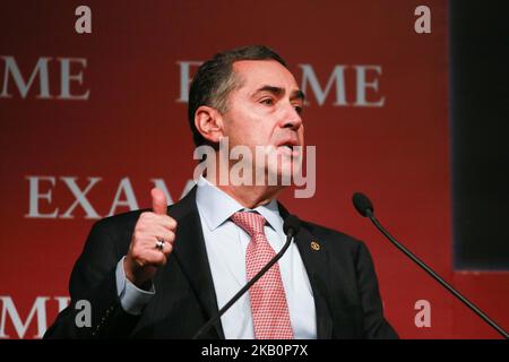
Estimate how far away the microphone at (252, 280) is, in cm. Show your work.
Edges: (293, 230), (198, 338)
Real size across the view: about 21.7 cm
Apparent size = sqrt((293 - 198)^2 + (338 - 230)^2) = 144 px
Focal length: about 3170 px
Depth = focal length * real size / apparent size = 3170 * 21.7 / 144 = 477.7 cm
